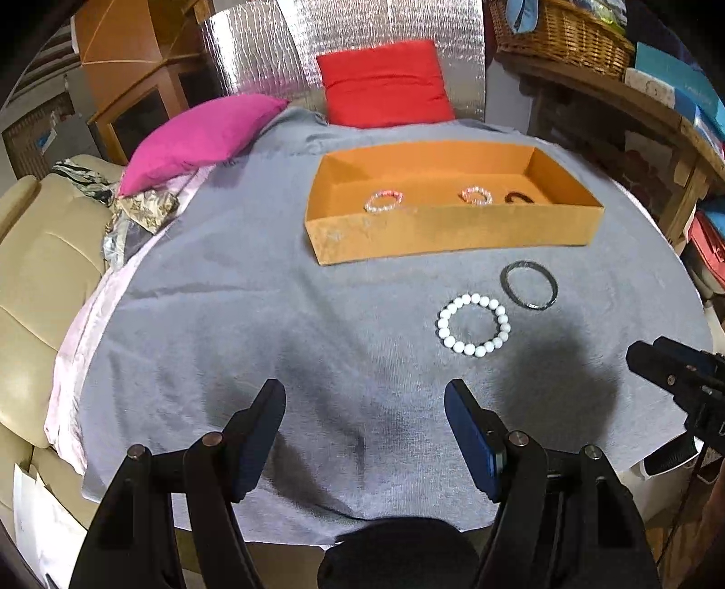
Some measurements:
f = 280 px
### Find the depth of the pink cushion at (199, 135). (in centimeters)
Around 43.4 cm.

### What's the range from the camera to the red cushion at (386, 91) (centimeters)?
Its depth is about 71.0 cm.

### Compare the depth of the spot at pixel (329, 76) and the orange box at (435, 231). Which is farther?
The spot at pixel (329, 76) is more distant.

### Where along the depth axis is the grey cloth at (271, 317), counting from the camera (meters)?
Somewhere near 0.278 m.

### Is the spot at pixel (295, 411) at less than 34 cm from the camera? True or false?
true

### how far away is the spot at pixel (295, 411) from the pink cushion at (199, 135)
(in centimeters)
My estimate is 55.7 cm.

